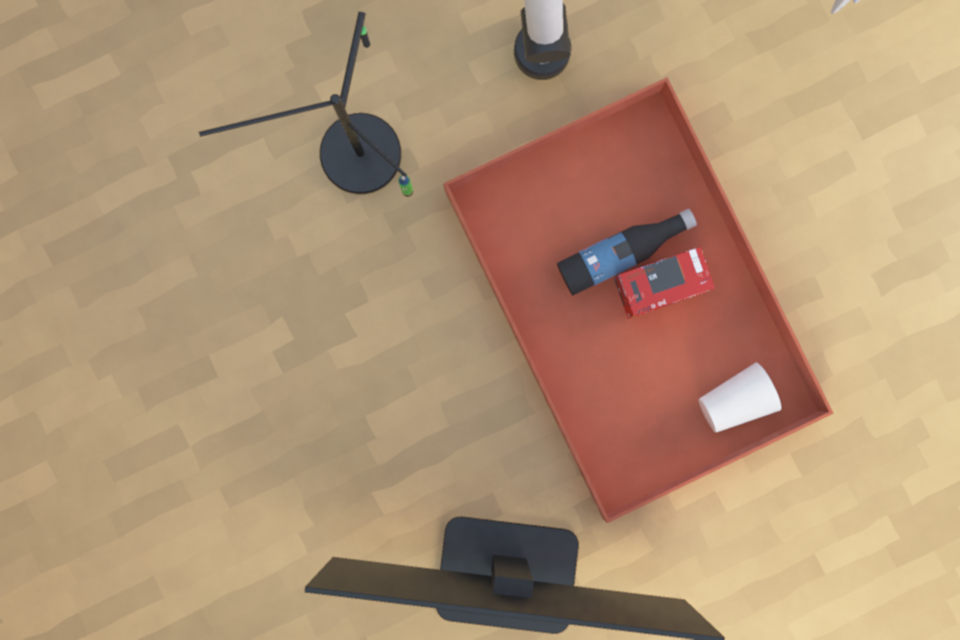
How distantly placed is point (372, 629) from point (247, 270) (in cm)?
62.2

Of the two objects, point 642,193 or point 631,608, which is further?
point 642,193

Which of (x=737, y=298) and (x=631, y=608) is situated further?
(x=737, y=298)

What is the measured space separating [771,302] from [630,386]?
0.869 feet

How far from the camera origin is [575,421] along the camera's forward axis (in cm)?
219.5

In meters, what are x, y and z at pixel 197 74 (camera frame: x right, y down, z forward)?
(-0.471, -0.409, 2.232)

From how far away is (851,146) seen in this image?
222.7 cm

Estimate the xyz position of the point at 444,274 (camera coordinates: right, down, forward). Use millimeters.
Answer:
(-59, -75, 2212)

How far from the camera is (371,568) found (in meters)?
2.03

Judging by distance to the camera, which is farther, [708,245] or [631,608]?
[708,245]

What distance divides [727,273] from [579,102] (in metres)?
0.38

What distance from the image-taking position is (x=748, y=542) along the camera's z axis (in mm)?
2187

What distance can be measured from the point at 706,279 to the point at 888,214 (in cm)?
34.8

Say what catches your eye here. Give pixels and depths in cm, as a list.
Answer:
- monitor [510,585]: 190.4 cm
- cup [740,399]: 212.0 cm

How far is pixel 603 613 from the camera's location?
6.067 ft

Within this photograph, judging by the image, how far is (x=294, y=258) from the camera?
2.21 m

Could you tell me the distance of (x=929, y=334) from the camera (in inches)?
86.93

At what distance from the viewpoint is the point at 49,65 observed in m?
2.23
